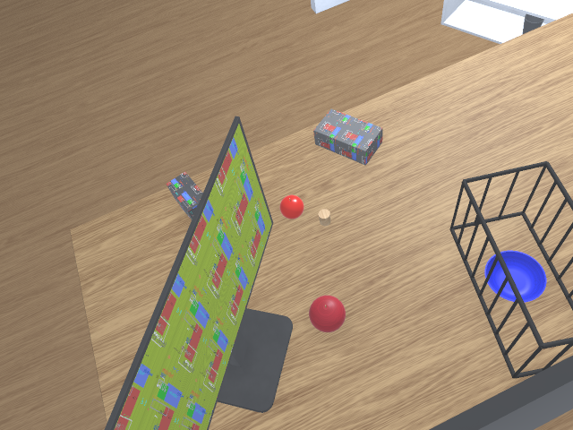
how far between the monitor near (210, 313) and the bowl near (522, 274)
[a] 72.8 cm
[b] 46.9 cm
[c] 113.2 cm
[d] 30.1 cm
a
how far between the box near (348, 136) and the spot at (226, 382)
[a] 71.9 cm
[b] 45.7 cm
a
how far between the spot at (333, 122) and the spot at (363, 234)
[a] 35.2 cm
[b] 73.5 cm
a
